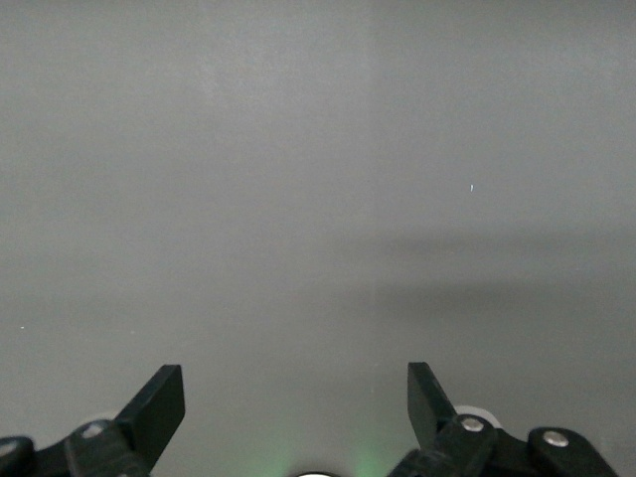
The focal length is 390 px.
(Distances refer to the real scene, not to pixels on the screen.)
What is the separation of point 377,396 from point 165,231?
0.407 m

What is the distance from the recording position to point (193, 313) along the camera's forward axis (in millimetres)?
587

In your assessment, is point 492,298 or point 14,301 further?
point 14,301

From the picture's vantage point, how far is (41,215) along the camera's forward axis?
563mm

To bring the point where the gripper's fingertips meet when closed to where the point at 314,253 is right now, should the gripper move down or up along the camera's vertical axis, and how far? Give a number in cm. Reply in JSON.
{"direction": "up", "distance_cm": 4.6}

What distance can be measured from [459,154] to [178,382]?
0.456 metres

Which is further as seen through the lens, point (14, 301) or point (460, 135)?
point (14, 301)

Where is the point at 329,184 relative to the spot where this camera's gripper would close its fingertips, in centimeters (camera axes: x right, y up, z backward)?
(2.2, 14.1, -35.7)

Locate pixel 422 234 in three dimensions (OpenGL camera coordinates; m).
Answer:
(0.140, 0.012, -0.530)

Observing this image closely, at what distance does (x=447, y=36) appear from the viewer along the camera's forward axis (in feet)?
1.525

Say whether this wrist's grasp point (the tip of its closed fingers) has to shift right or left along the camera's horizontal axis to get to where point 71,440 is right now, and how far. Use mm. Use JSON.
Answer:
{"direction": "left", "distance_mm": 57}

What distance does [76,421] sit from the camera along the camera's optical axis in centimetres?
65.7

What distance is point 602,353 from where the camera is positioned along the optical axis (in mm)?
556

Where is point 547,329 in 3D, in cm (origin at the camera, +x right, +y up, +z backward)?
(32.7, -12.5, -55.2)

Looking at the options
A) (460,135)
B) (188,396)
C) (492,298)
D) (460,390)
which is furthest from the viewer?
(188,396)

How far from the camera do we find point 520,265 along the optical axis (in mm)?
532

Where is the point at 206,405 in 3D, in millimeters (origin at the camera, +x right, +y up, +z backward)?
(-189, -268, -629)

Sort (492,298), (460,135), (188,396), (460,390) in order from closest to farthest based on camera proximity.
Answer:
1. (460,135)
2. (492,298)
3. (460,390)
4. (188,396)

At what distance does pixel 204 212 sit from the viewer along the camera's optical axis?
1.786 ft

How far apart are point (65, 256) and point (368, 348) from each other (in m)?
0.479

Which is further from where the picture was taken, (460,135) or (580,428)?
(580,428)

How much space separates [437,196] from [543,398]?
0.357 m

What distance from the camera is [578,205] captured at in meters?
0.505

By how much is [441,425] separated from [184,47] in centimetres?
52.9

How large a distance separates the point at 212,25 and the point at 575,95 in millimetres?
461

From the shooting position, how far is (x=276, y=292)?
56.8 cm

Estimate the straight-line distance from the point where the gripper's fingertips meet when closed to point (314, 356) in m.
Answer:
0.440
